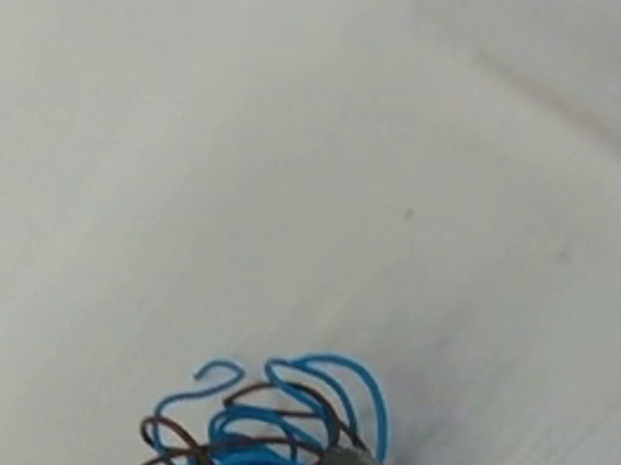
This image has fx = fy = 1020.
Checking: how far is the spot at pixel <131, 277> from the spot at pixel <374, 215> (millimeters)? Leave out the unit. 80
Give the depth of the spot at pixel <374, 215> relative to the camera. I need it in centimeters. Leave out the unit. 29.6
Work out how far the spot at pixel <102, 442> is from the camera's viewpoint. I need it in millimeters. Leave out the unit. 300
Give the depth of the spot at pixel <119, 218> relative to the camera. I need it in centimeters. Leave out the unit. 33.4
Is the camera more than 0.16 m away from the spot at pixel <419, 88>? yes
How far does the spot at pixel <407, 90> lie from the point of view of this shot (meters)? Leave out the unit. 0.310
